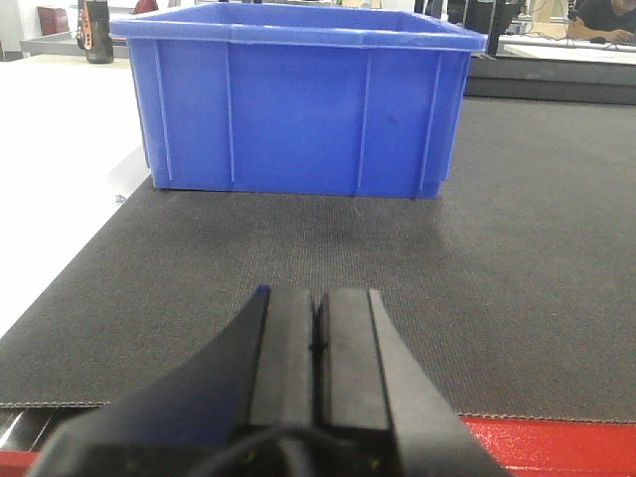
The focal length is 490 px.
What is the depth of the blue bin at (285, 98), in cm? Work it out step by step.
Actual size: about 32.1 cm
Edge pixels: (136, 93), (460, 105)
Apparent size = sqrt((460 - 136)^2 + (105 - 93)^2) = 324 px
Distance = focal length * actual size / apparent size = 490 * 32.1 / 324 = 48.5 cm
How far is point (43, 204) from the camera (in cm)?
50.7
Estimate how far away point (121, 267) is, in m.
0.38
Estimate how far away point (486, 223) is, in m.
0.48
